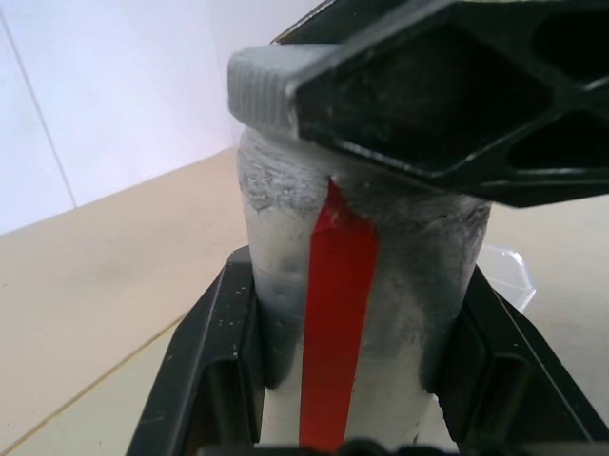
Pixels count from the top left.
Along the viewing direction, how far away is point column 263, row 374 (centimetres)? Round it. 7cm
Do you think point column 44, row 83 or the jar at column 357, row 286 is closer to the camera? the jar at column 357, row 286
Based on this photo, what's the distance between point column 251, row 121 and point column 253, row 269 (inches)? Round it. 1in
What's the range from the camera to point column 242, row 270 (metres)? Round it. 0.07m
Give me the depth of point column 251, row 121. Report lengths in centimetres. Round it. 5cm
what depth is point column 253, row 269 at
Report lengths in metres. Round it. 0.07m
